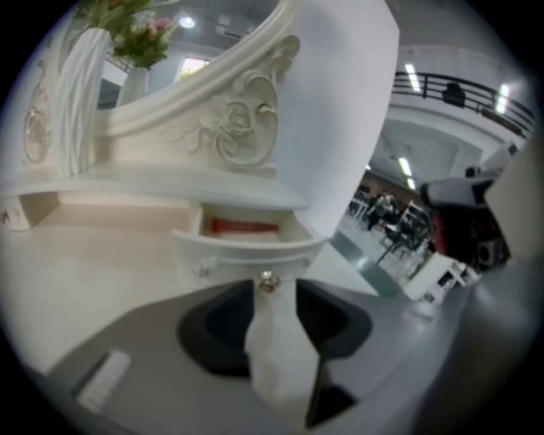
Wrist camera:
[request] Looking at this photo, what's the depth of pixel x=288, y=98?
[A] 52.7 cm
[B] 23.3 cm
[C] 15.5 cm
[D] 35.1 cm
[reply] B
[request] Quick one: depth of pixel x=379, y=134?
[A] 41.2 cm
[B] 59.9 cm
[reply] A
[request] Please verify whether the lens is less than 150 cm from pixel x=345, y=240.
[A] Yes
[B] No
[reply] B
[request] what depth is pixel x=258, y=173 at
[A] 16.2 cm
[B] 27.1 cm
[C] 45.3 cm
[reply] B
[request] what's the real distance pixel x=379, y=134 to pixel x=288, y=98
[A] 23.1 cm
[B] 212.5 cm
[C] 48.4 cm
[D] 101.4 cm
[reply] C
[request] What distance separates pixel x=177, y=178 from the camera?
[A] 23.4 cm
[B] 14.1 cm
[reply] B
